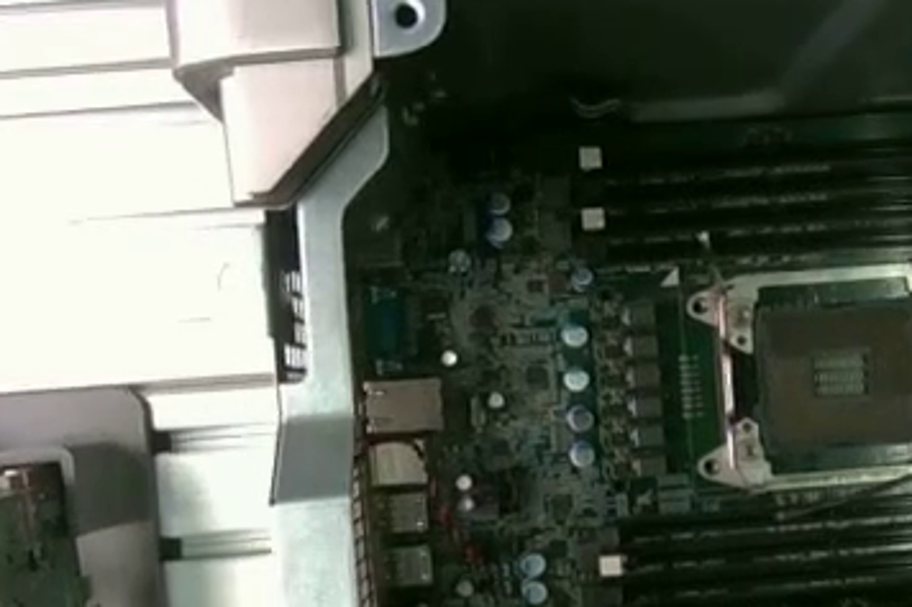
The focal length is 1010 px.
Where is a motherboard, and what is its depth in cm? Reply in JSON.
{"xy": [798, 472], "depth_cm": 35.2}
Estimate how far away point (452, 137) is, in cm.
34.1
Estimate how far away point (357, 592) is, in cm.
20.2
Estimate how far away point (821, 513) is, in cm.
35.2
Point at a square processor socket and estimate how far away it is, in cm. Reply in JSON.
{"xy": [836, 364], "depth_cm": 35.0}
